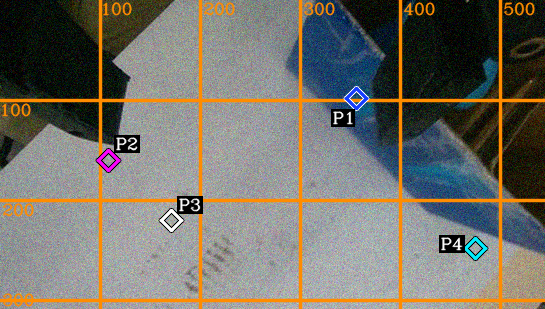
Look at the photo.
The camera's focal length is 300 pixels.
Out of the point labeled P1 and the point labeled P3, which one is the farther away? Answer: the point labeled P3
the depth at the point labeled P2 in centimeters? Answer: 33.4 cm
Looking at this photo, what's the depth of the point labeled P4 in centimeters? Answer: 36.1 cm
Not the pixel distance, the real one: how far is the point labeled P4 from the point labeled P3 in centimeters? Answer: 36.6 cm
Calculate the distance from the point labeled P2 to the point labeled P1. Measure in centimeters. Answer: 27.2 cm
